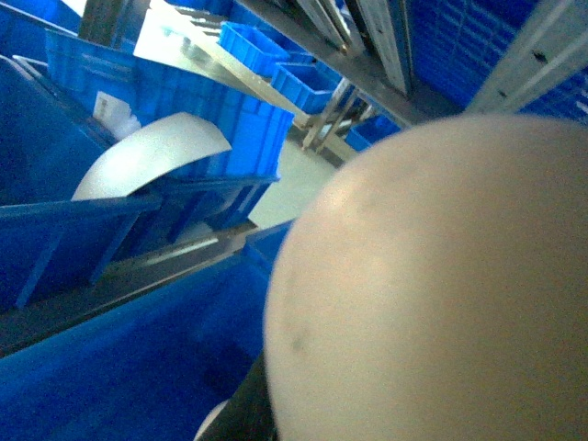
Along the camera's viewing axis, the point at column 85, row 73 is 56.7 centimetres out.
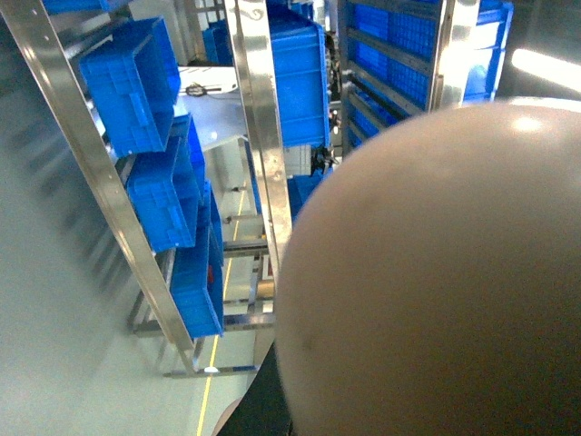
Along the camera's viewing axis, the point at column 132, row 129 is 119.0 centimetres out.
